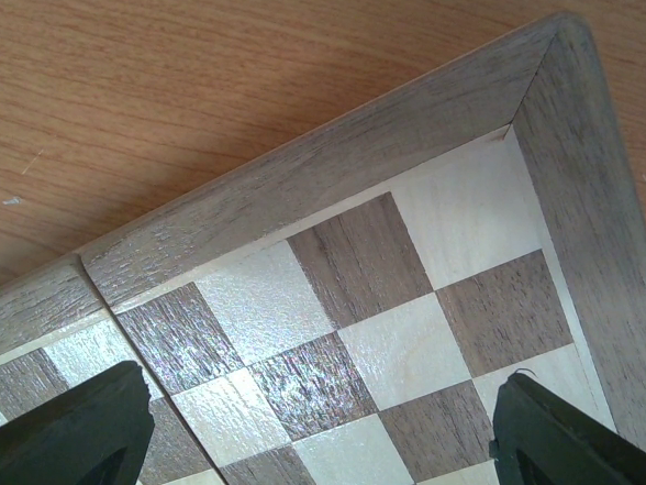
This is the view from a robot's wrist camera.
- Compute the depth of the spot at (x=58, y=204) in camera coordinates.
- approximately 0.145 m
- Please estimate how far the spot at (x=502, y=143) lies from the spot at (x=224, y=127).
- approximately 0.080 m
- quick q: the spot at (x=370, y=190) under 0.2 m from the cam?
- yes
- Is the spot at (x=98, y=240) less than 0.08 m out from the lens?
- no
